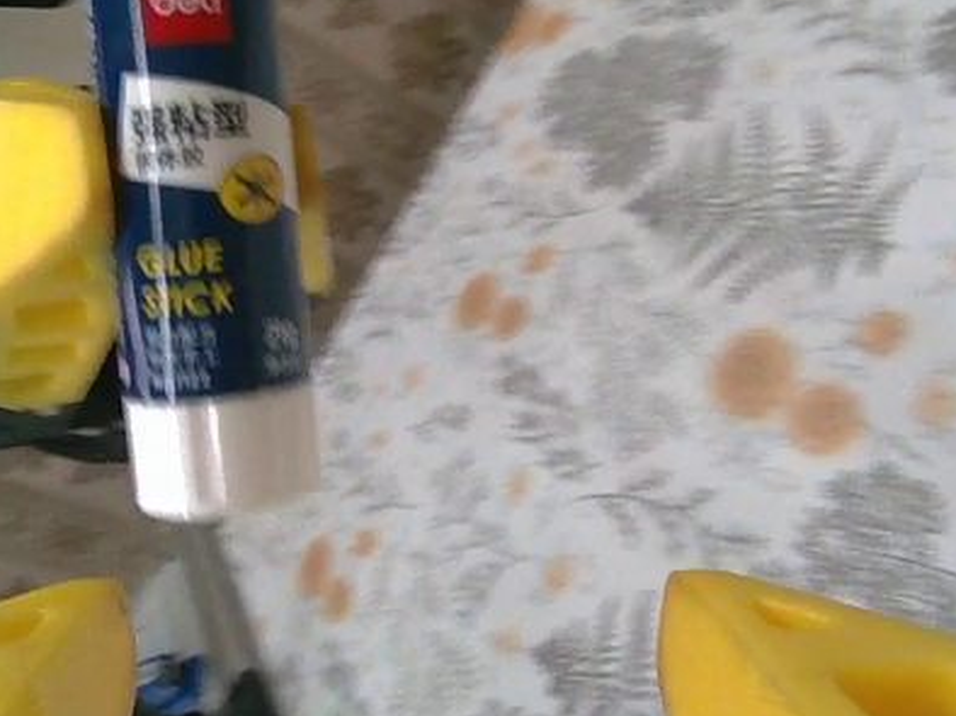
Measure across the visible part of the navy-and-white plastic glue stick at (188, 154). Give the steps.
Physical size ≈ 2.2 cm
Opposite edges: (117, 161), (293, 145)
Size in the image = √((293 - 117)² + (161 - 145)²) = 177 px
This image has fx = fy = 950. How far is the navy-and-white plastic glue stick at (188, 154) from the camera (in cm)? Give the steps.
Distance from the camera = focal length · physical size / size in the image = 950 · 2.2 / 177 = 11.8 cm
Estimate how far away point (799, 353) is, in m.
0.387
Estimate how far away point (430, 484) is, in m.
0.553
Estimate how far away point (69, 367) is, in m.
0.150
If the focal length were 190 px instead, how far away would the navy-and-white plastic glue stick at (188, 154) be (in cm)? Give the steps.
Distance from the camera = focal length · physical size / size in the image = 190 · 2.2 / 177 = 2.4 cm
